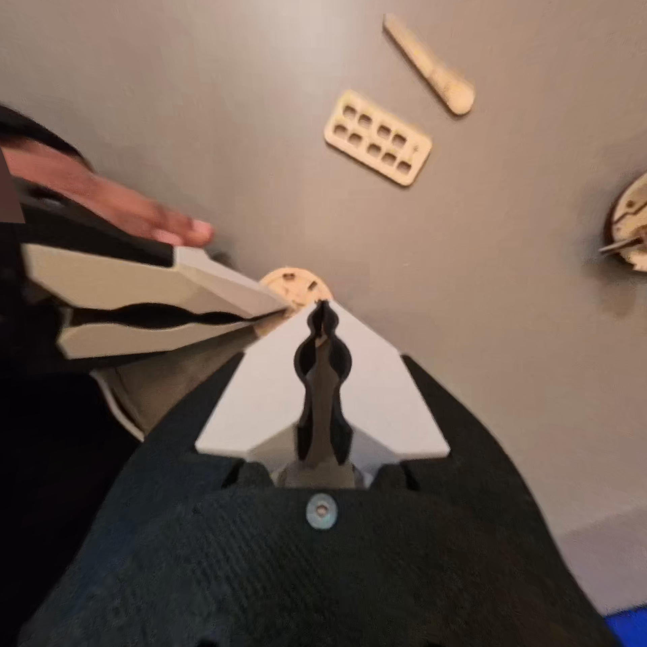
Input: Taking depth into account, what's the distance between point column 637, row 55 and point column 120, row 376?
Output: 33.7 cm
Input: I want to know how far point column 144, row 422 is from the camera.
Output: 19.2 cm
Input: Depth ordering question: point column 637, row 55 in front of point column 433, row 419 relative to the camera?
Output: No
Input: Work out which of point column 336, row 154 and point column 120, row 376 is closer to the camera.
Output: Point column 336, row 154
